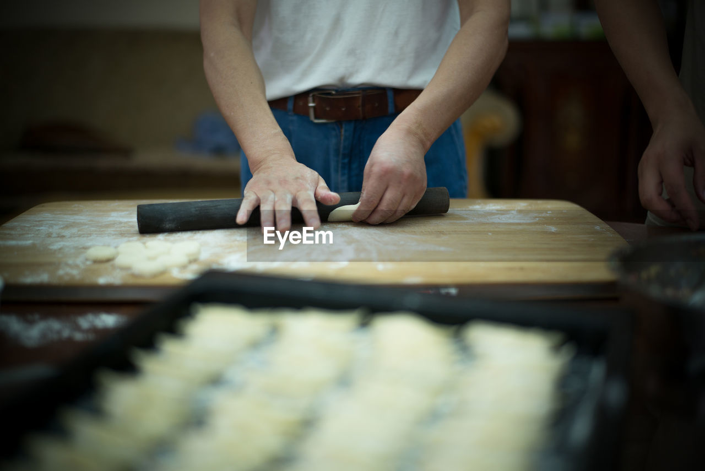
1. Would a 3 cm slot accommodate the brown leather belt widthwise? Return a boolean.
False
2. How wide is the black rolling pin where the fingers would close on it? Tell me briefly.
It measures about 3.7 cm.
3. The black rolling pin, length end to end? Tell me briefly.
About 40.9 cm.
